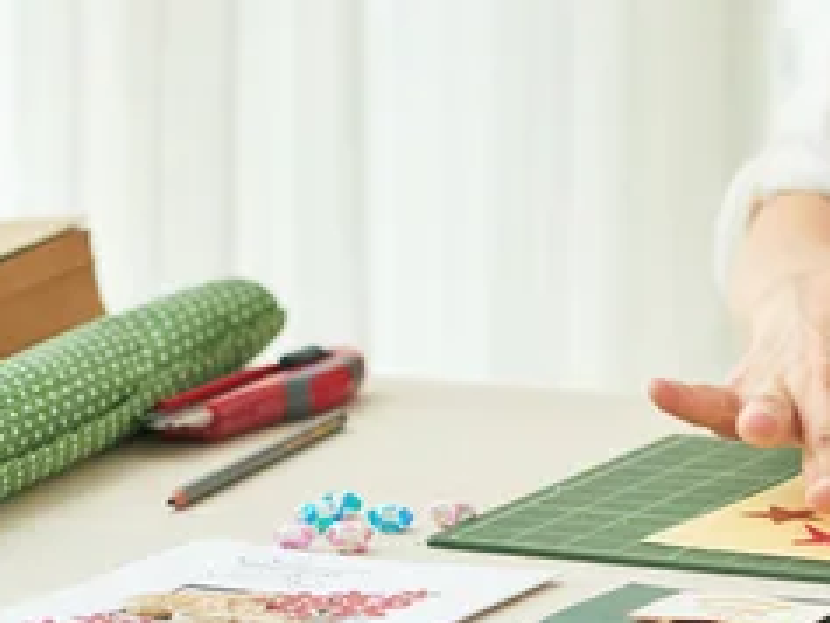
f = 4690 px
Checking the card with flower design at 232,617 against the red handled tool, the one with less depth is the card with flower design.
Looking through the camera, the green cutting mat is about 6.5ft away.
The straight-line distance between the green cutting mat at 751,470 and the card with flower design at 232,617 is 1.1ft.
